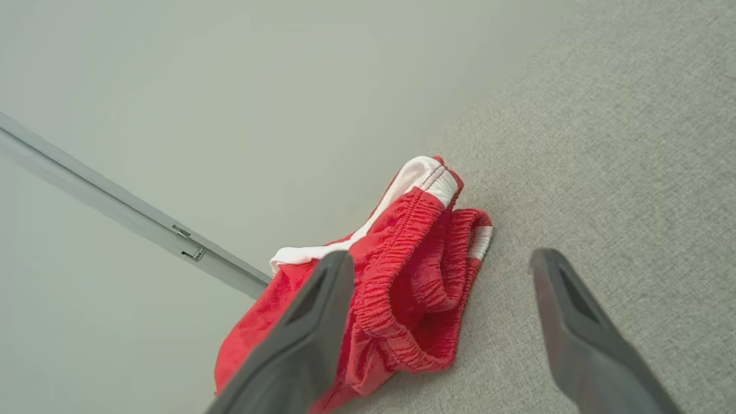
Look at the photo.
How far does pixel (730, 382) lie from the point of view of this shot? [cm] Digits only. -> 13.1
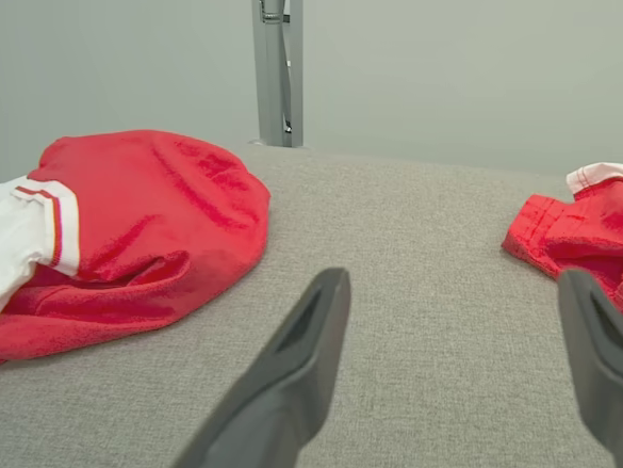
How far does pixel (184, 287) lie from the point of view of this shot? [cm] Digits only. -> 29.0
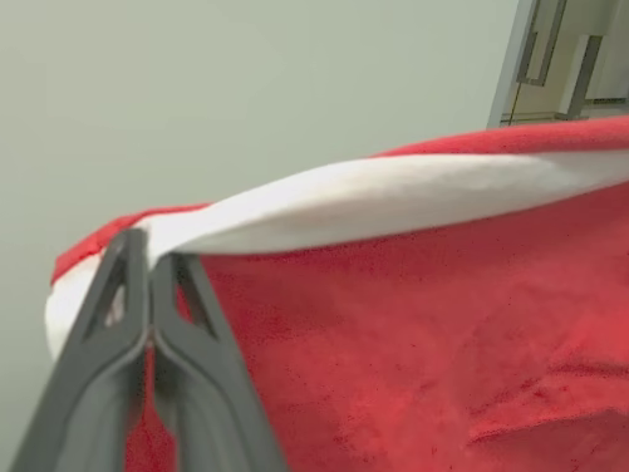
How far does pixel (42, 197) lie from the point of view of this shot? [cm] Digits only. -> 52.2
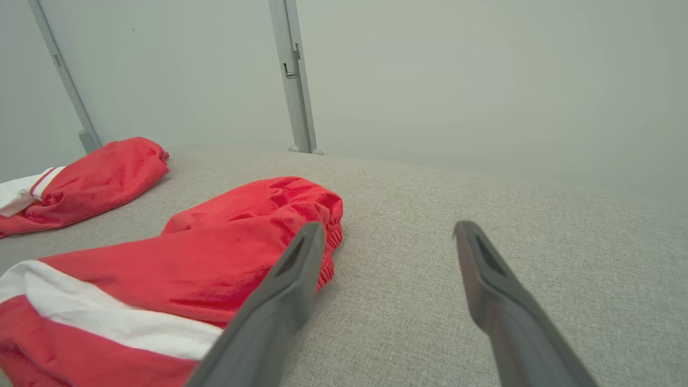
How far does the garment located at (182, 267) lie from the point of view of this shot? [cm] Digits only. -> 20.5
